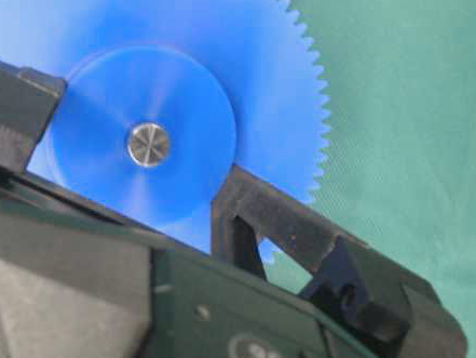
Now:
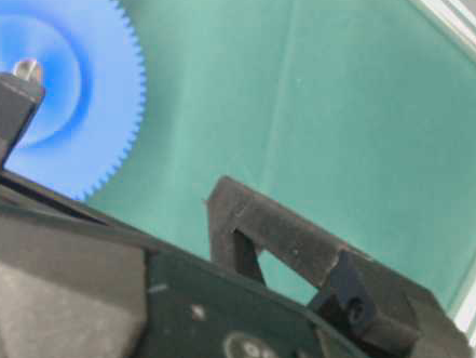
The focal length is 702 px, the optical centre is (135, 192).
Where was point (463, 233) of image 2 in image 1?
out of view
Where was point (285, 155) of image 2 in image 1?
[454, 121]
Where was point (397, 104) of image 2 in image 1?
out of view
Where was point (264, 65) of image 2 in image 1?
out of view
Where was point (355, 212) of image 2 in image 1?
out of view
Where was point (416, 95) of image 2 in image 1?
out of view
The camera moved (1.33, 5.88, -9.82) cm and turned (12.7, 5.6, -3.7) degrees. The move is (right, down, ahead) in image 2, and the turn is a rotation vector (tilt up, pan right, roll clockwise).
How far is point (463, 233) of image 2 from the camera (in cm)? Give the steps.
Match in image 1: out of view, so can't triangulate
Depth by eye ~ 41.6 cm
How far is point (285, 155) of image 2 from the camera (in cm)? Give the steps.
Match in image 1: (454, 121)
Lens distortion: small
Corrected for the turn = (454, 121) rotated by (-12.7, -5.6, 3.7) degrees = (375, 295)
Disparity in y = 295 - 155 = 140 px
Pixels from centre = 295 - 192 = 103 px
Depth = (focal length * move down - pixels from centre * move ahead) / disparity = (702 * 5.88 - 103 * (-9.82)) / 140 = (4127.76 - (-1011.46)) / 140 = 5139.22 / 140 = 36.7 cm
